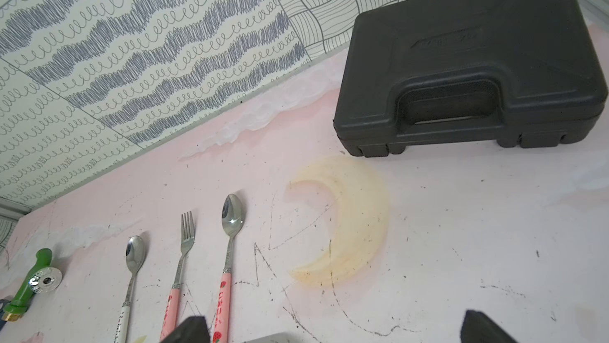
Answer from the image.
How far apart are the jaw tips and the fork?
Answer:
38.6 cm away.
Relative to the TCP, is the spoon at (234, 208) off to the right? (Y/N)
Answer:
N.
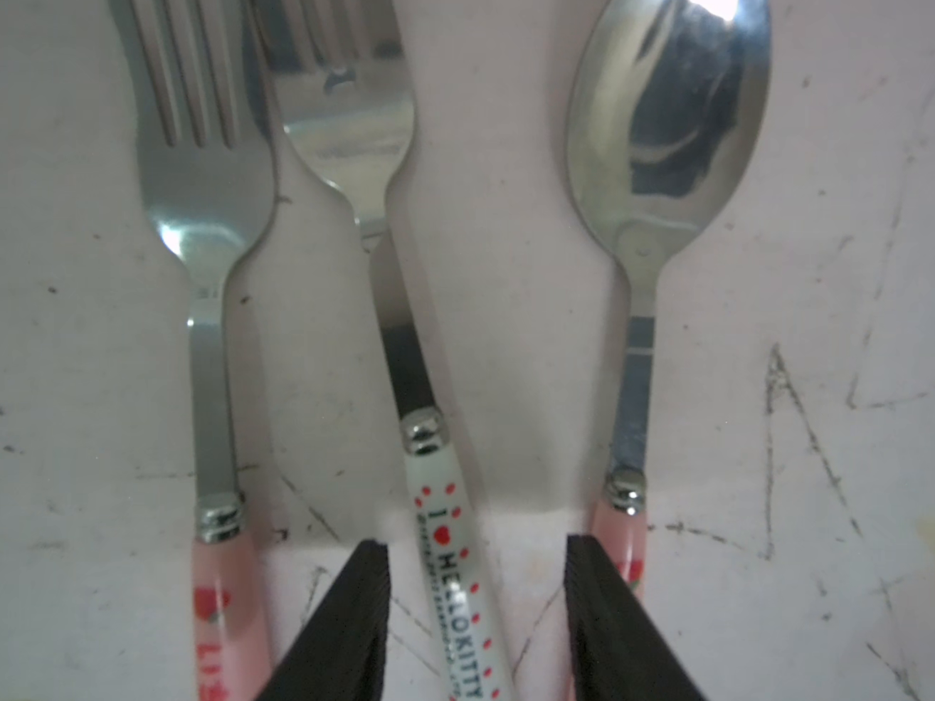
How far apart are the jaw tips and the spoon?
Answer:
9.2 cm away.
Relative to the TCP, is the fork at (203, 137) off to the right? (Y/N)
Answer:
N.
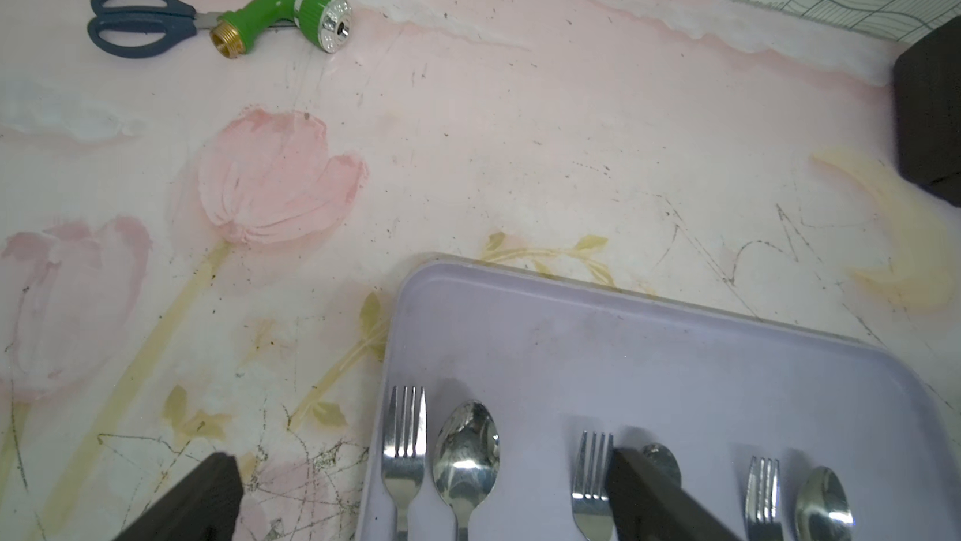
How far apart are the jaw tips and the spoon at (824, 517)?
Answer:
29.2 cm away.
Relative to the TCP, is the fork at (405, 416) off to the right? (Y/N)
Answer:
N.
